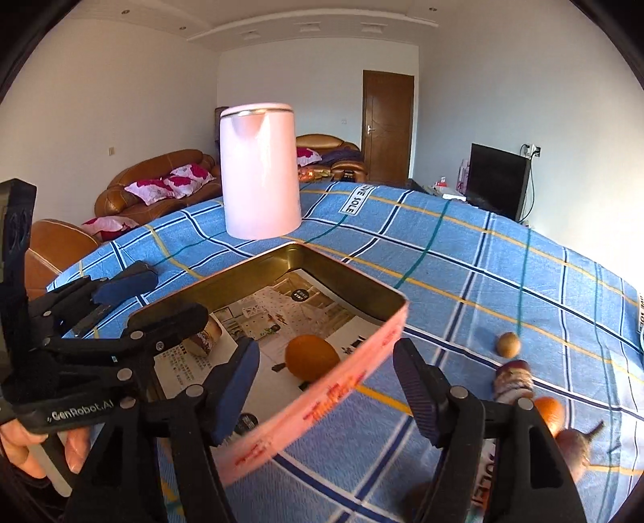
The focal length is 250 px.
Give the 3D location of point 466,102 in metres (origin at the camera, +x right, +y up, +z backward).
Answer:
(1.456, 1.799, -1.761)

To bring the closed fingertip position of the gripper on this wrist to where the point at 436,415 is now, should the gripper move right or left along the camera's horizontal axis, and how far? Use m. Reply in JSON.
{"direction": "right", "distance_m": 0.036}

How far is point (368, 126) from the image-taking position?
11.765ft

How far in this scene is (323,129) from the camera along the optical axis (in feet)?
11.801

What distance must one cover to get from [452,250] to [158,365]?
383 mm

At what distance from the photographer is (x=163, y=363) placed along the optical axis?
174mm

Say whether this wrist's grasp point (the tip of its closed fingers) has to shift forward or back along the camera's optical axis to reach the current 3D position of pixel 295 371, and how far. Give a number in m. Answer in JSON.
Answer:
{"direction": "forward", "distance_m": 0.041}

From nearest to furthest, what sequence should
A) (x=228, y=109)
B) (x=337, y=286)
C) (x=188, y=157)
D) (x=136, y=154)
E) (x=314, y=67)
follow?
(x=337, y=286)
(x=228, y=109)
(x=136, y=154)
(x=188, y=157)
(x=314, y=67)

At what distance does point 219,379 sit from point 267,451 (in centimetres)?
7.5

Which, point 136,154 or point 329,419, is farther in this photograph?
point 136,154

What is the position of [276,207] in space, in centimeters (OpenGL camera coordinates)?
(-7.5, 10.8, -36.8)

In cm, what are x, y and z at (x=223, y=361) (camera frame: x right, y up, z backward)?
(-8.4, -7.0, -18.6)

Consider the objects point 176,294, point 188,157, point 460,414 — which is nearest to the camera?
point 460,414

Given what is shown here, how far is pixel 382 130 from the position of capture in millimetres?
3613

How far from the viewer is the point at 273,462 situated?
0.399ft

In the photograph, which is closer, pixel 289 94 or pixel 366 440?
pixel 366 440

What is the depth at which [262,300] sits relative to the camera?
0.254m

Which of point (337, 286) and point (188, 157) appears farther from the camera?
point (188, 157)

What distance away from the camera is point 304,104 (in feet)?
11.011

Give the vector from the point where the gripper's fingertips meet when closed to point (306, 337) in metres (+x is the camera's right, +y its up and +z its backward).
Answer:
(-0.015, -0.008, -0.048)

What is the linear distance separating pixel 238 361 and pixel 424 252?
12.18 inches

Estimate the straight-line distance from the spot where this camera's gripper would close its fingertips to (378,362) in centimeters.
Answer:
7.5

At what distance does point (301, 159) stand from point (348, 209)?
10.258 ft

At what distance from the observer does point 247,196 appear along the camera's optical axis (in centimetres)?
34.8

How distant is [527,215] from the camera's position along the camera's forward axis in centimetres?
117.9

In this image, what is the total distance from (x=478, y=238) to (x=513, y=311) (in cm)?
13.4

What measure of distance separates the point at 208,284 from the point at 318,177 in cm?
268.3
